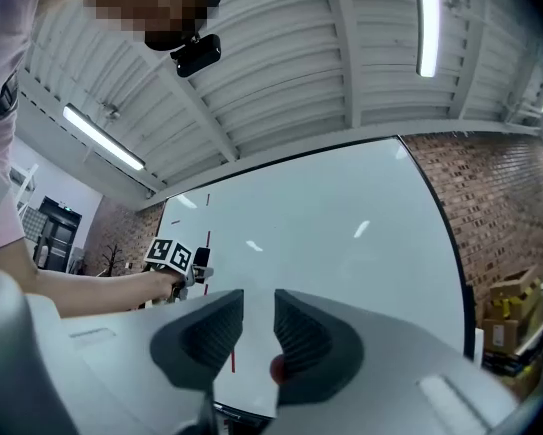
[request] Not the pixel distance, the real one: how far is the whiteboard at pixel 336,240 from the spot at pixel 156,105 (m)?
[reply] 2.059
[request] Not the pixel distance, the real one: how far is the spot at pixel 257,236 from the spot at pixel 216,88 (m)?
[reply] 1.606
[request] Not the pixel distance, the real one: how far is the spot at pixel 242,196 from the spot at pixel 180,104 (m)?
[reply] 1.558
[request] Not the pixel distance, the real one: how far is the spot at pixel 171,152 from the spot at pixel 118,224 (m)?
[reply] 2.396
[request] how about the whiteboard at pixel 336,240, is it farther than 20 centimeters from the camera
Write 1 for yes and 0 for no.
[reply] 1
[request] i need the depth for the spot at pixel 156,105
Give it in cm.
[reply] 114.2
